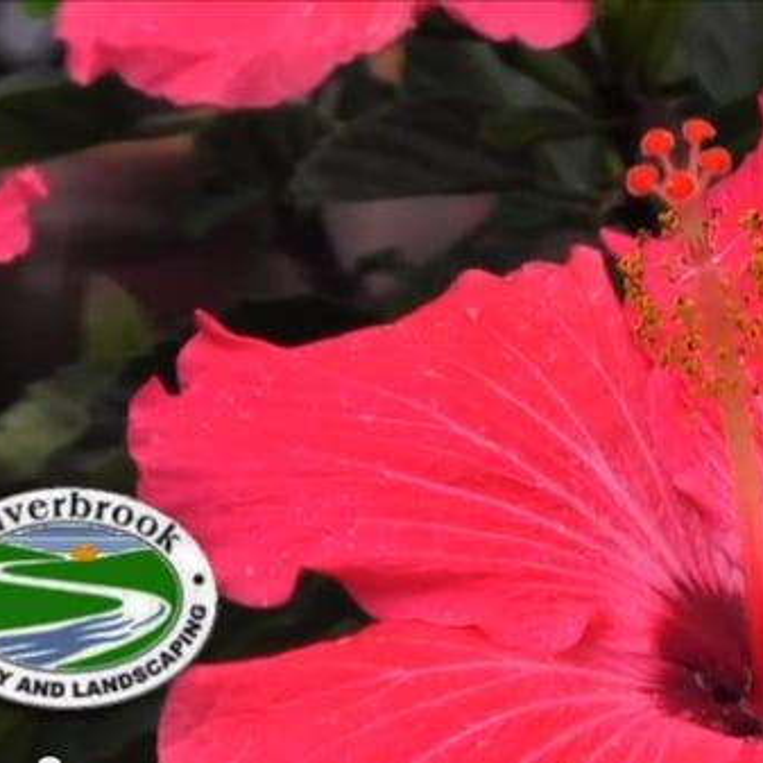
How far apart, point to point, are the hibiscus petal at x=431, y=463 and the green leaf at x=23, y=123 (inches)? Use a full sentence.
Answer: From the hibiscus petal at x=431, y=463 to the green leaf at x=23, y=123 it is 6.0 inches.
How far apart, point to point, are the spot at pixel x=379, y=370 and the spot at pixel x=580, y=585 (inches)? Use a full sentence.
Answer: From the spot at pixel x=379, y=370 to the spot at pixel x=580, y=585 it is 1.4 inches.
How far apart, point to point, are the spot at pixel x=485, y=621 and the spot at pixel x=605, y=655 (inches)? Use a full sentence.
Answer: From the spot at pixel x=485, y=621 to the spot at pixel x=605, y=655 it is 0.8 inches.
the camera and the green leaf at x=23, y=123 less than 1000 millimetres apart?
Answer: Yes
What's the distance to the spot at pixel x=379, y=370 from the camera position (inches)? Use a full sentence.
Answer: The distance between the lens and the spot at pixel x=379, y=370 is 18.1 inches.
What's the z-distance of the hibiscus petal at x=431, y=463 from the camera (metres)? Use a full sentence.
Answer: From where the picture was taken, the hibiscus petal at x=431, y=463 is about 0.451 metres away.
